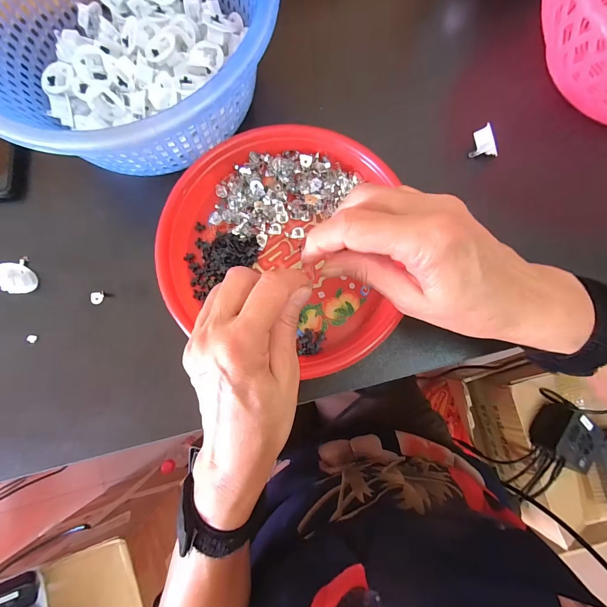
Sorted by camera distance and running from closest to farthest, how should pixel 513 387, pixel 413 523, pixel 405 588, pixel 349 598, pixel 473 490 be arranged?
pixel 349 598 → pixel 405 588 → pixel 413 523 → pixel 473 490 → pixel 513 387

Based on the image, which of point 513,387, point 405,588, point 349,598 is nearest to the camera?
point 349,598

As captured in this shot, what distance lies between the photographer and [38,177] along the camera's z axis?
1.132 feet

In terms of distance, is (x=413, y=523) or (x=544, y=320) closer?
(x=544, y=320)

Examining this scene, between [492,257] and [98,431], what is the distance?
359 mm

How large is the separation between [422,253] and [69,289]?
0.336 meters

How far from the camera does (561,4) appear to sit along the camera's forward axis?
27.2 centimetres

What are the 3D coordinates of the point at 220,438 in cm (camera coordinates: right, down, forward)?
(-4.9, 8.0, 18.6)

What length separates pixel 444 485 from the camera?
302 millimetres

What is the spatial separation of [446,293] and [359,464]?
24.8 cm

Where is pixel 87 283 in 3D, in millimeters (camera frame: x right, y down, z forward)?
(-220, -20, 319)

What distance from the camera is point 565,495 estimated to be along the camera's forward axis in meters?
0.524

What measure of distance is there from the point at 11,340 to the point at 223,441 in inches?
10.97

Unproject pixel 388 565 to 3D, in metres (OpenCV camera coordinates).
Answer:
(0.071, 0.219, 0.262)

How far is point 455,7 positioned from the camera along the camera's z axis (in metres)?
0.418

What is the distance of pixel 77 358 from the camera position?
31.4 centimetres

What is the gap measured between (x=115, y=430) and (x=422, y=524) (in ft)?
0.980

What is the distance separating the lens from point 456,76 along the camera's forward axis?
0.451 meters

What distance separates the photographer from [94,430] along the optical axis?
30.3 cm

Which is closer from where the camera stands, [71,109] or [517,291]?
[517,291]

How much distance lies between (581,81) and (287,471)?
49.7cm

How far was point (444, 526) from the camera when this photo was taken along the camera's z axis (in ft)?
0.915

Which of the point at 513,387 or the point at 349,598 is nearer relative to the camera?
the point at 349,598
